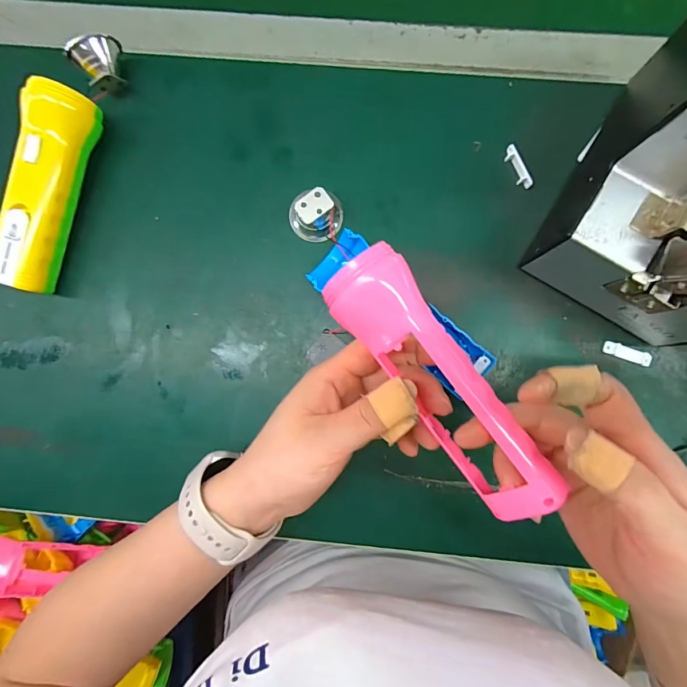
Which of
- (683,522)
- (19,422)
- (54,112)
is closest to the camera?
(683,522)

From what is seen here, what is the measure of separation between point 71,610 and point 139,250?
259 millimetres

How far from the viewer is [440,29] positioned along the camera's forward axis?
32.9 cm

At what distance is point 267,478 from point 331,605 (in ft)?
0.23

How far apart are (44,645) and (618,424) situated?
1.164 feet

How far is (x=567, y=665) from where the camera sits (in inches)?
6.71

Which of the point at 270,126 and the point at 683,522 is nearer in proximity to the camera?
the point at 683,522

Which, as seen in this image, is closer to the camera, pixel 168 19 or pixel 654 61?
pixel 654 61

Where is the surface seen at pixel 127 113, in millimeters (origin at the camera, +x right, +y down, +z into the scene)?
(-182, -193, 330)

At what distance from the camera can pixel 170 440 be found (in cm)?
32.9

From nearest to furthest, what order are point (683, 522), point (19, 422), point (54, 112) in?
point (683, 522), point (54, 112), point (19, 422)

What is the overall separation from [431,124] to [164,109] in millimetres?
226

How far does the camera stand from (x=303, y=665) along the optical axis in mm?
169

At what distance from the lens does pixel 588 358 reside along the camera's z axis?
31.6 centimetres

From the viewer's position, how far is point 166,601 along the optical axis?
0.831 ft

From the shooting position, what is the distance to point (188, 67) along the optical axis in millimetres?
336

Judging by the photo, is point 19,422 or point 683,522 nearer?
point 683,522

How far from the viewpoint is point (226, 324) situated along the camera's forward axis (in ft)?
1.07

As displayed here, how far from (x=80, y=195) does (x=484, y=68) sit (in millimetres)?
350

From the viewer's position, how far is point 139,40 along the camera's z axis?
33.2 cm

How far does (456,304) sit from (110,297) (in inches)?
11.39

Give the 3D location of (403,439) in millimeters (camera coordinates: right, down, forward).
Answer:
(37, 59, 242)

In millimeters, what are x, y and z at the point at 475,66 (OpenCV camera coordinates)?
(111, -231, 328)
